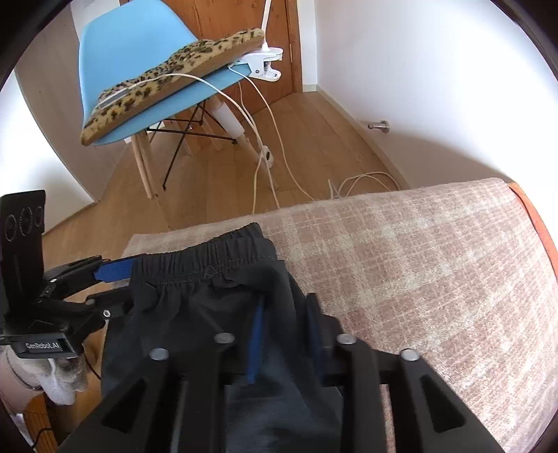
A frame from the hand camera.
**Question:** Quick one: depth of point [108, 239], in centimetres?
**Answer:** ~73.7 cm

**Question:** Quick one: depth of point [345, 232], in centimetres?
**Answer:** ~17.0 cm

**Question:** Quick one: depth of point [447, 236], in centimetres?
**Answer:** ~15.3 cm

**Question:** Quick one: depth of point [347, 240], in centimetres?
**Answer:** ~16.5 cm

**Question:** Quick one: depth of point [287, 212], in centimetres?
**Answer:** ~19.1 cm

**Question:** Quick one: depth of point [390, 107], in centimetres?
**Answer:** ~55.5 cm

